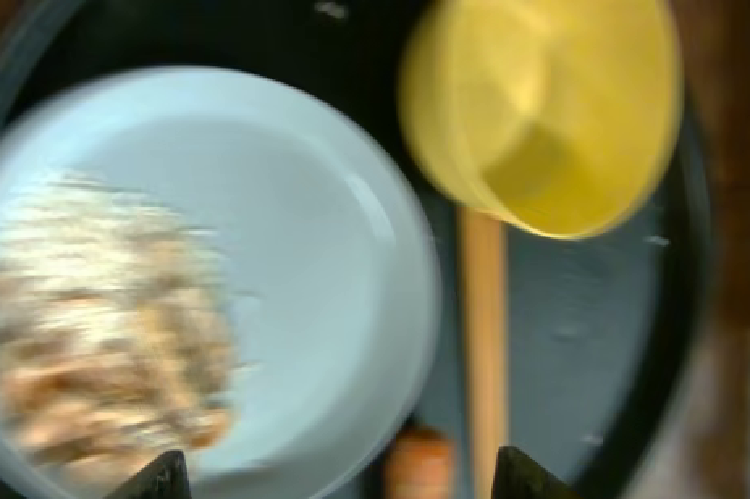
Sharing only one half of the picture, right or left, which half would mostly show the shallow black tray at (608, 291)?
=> right
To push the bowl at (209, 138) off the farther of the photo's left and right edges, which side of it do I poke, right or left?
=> left
